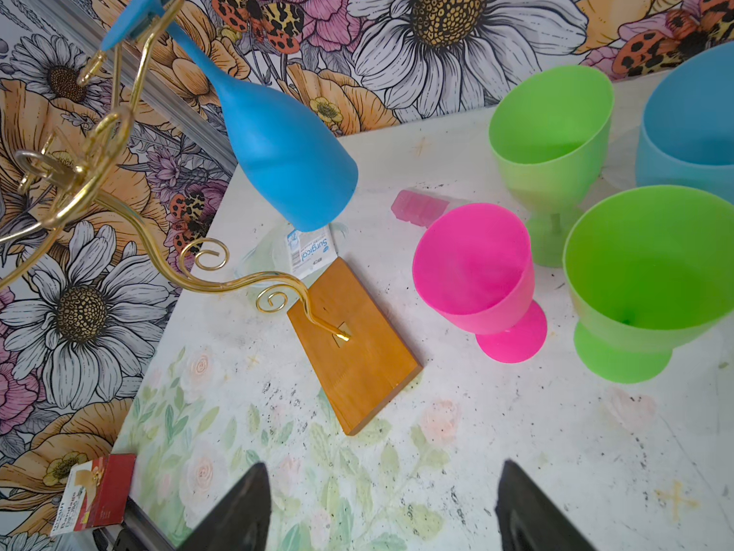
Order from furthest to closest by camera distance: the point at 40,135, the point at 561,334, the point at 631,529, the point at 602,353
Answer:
the point at 40,135 > the point at 561,334 > the point at 602,353 > the point at 631,529

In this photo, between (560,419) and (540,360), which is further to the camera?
(540,360)

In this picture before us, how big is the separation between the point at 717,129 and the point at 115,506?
875 mm

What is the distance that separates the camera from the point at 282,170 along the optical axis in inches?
10.22

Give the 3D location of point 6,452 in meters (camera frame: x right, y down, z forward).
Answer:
(-0.613, 0.282, 0.574)

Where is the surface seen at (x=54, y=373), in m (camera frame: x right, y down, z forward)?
(-0.572, 0.169, 0.618)

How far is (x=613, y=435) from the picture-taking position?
0.269 m

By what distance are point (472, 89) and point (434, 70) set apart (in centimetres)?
6.3

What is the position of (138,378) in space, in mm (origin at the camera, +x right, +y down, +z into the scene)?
(-497, 212, 726)

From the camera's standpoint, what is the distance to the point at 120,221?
69.4cm

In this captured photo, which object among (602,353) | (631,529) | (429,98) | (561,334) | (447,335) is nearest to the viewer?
(631,529)

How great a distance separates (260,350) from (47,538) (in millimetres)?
543

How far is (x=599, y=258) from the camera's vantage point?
8.53 inches

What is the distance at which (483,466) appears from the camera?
12.35 inches

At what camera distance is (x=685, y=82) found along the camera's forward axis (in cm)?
20.1

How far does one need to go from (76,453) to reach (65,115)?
59.5 centimetres

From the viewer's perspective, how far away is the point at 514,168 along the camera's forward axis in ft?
0.784

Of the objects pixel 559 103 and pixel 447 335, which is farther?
pixel 447 335

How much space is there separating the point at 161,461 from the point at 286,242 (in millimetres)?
415

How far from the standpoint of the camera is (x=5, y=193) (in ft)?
1.895

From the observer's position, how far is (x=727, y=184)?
172mm

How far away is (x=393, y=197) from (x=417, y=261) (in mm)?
289
